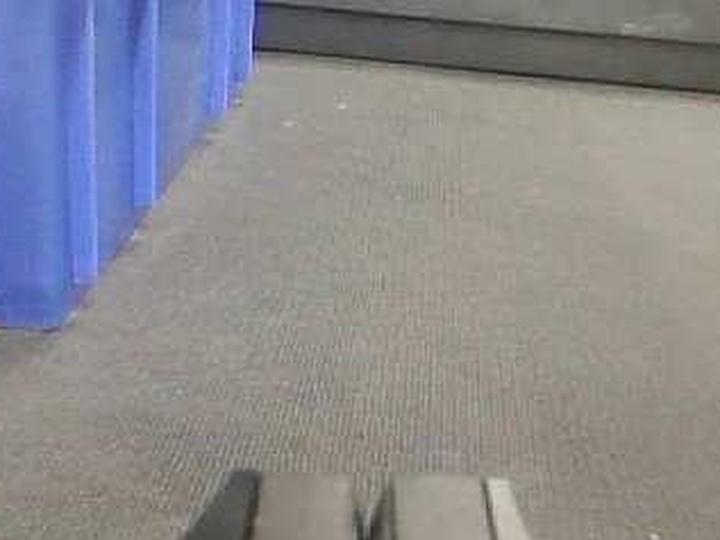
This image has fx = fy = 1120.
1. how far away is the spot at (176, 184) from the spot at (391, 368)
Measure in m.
About 0.247 m.
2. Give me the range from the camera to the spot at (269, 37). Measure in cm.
About 94.9 cm.
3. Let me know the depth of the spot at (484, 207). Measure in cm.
About 65.3 cm.
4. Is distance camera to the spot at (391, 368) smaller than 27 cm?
Nope.
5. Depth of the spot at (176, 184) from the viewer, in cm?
About 64.8 cm.
